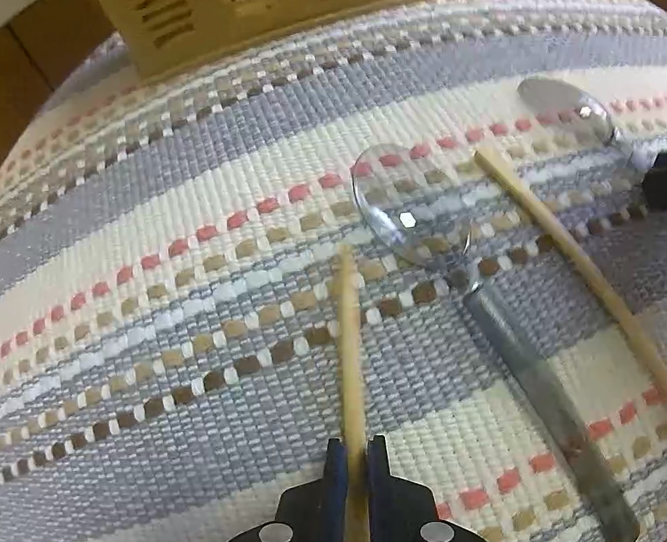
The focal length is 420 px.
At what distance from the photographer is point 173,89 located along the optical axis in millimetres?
246

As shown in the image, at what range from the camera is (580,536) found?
0.409ft

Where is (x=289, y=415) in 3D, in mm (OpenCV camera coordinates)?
(-18, 56, 160)

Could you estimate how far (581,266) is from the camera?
0.171 m

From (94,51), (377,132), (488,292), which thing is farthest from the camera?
(94,51)

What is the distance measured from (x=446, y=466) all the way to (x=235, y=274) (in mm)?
120

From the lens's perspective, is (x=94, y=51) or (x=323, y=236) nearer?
(x=323, y=236)

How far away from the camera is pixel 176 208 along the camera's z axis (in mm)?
206

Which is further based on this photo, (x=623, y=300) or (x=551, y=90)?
(x=551, y=90)

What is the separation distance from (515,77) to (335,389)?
0.209 m

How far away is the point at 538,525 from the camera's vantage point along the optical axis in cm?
13.0

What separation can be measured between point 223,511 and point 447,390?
0.103 meters

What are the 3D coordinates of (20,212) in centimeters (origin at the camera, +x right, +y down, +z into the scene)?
(-20.9, -5.0, 22.7)

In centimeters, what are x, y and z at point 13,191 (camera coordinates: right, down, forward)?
(-22.7, -6.9, 23.7)

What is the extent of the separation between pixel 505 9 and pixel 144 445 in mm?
357

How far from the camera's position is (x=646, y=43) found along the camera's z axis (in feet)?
0.799

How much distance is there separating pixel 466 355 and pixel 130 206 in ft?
0.605

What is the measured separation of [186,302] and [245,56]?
6.66 inches

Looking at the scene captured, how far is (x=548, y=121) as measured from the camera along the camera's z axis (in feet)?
0.683

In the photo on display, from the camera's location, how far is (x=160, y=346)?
6.97 inches

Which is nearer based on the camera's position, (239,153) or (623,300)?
(623,300)

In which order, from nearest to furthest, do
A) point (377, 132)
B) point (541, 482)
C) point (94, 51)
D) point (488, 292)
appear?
point (541, 482) → point (488, 292) → point (377, 132) → point (94, 51)

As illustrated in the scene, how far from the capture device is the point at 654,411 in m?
0.142
